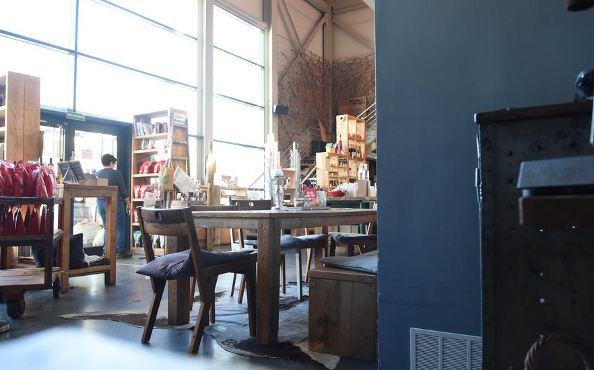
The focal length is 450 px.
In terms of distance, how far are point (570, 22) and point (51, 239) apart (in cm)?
313

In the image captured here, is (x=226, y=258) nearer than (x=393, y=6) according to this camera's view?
No

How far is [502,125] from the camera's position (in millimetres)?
1119

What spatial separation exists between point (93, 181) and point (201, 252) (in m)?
2.89

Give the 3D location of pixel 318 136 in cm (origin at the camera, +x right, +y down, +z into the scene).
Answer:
(67, -149, 1375)

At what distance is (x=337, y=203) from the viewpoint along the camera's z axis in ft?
19.2

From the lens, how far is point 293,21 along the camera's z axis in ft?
42.2

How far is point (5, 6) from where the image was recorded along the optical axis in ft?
21.0

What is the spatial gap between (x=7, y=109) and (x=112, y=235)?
6.23 feet

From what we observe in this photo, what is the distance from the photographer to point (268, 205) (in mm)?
4191

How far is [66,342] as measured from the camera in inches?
97.3

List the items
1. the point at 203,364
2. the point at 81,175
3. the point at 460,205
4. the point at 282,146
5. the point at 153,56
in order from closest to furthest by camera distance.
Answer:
the point at 460,205, the point at 203,364, the point at 81,175, the point at 153,56, the point at 282,146

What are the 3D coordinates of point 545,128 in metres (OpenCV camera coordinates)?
(0.59, -0.13, 1.07)

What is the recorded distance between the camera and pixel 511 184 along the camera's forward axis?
3.61 ft

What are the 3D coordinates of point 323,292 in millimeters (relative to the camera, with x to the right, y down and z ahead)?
(133, 540, 2247)

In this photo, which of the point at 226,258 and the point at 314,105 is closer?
the point at 226,258

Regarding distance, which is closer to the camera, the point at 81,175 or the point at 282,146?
the point at 81,175

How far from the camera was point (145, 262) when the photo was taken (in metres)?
6.01

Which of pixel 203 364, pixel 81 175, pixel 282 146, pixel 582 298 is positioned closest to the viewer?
pixel 582 298

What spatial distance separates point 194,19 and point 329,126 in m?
5.95

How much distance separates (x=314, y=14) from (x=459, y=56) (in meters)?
13.1

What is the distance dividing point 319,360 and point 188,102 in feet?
26.7

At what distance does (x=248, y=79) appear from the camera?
11233mm
